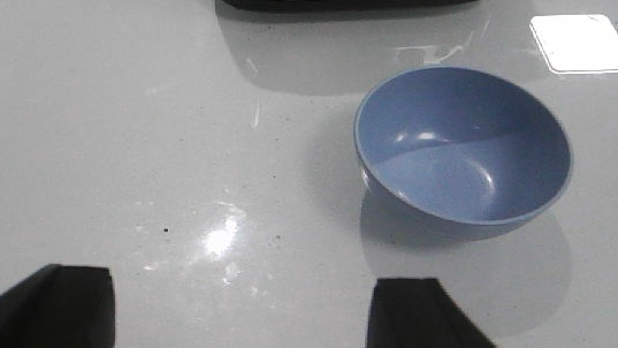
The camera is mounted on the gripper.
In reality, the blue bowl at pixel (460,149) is 0.13 metres wide.
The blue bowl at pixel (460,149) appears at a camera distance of 0.42 metres.
